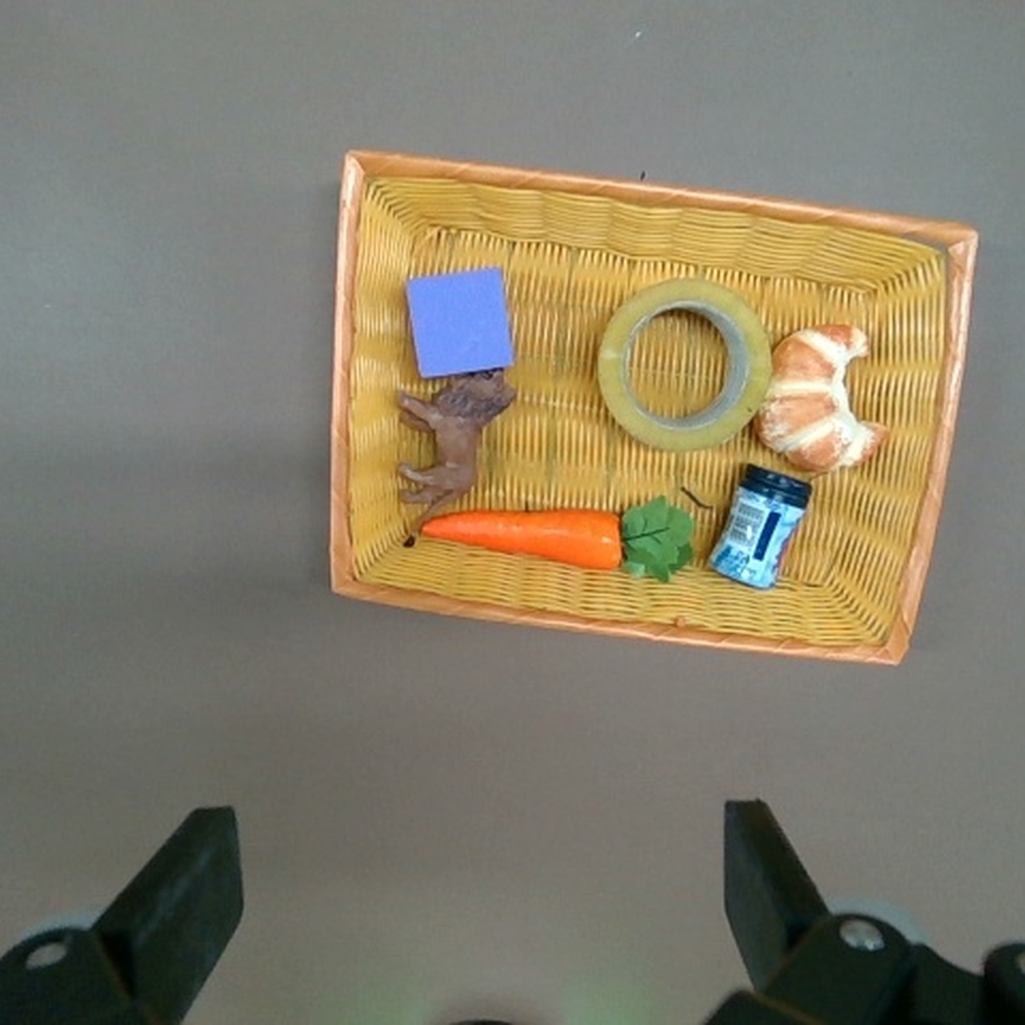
If you rescaled a life-size picture of the yellow basket at pixel (x=579, y=244) to the real size of the tape, would it get smaller? Return JSON.

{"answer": "yes"}

Is it a mistake to try to cover the yellow basket at pixel (x=579, y=244) with a cloth cut exactly to the outline of the tape? Return JSON.

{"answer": "yes"}

Would rotating the camera to the right push the tape further from the centre of view? Return JSON.

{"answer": "no"}

If the tape had to be moved to sit on the centre marker, should it go right or left? Return JSON.

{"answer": "left"}

